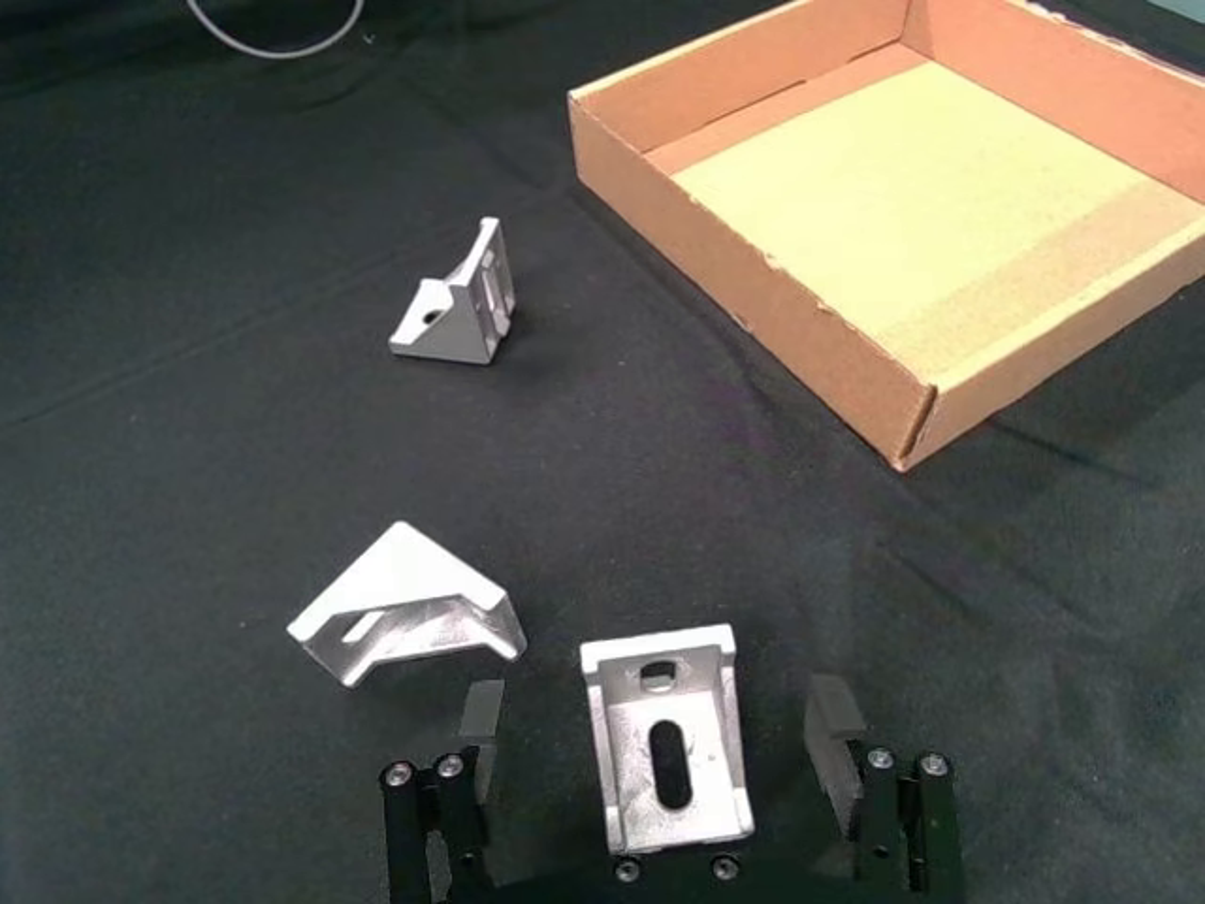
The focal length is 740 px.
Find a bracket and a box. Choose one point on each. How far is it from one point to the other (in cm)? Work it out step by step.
Bracket: at (458, 315), depth ~ 25.5 cm
Box: at (931, 196), depth ~ 31.5 cm
Offset across the image ~ 20.0 cm
Depth offset = 31.5 - 25.5 = 6.0 cm
Distance = sqrt(offset across the image**2 + depth offset**2) = sqrt(20.0**2 + 6.0**2) = 20.9 cm
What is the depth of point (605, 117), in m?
0.316
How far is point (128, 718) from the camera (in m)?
0.208
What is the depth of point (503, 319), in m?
0.278
